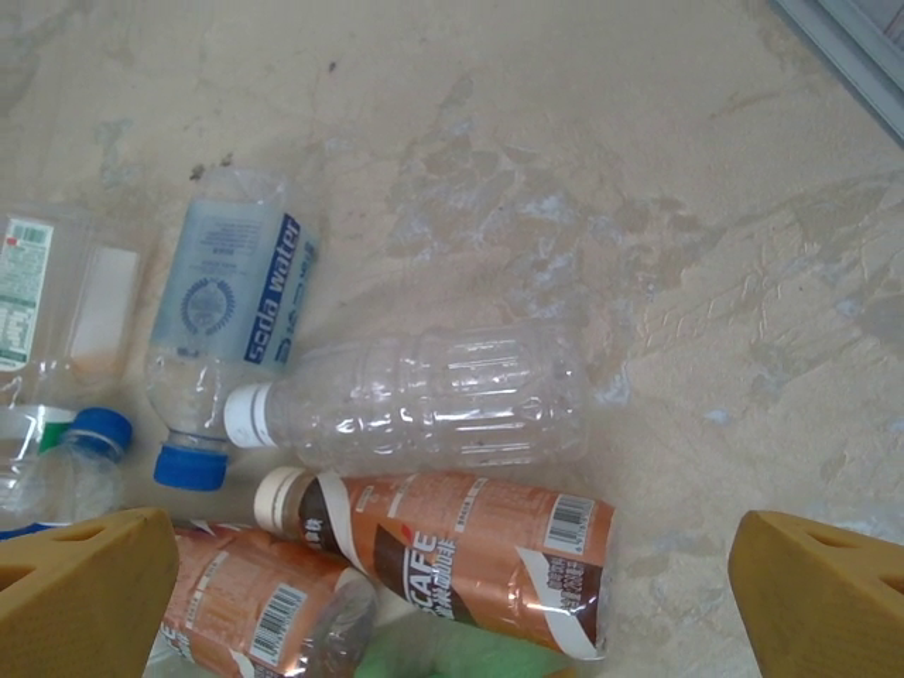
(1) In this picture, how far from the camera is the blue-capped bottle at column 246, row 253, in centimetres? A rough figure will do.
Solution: 27 cm.
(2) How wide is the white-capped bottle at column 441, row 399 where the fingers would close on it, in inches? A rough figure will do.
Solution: 2 in.
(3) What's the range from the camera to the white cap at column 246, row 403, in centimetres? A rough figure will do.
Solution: 26 cm.
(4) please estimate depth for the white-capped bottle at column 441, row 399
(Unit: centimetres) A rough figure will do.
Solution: 22 cm.
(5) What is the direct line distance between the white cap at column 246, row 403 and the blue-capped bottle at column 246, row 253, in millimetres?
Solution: 72 mm.
